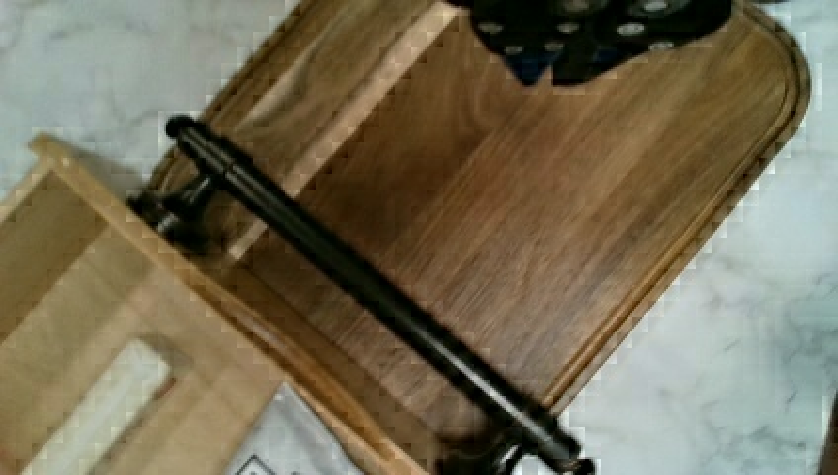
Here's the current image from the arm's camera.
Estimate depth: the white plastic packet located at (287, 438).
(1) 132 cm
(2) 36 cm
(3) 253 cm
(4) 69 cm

2

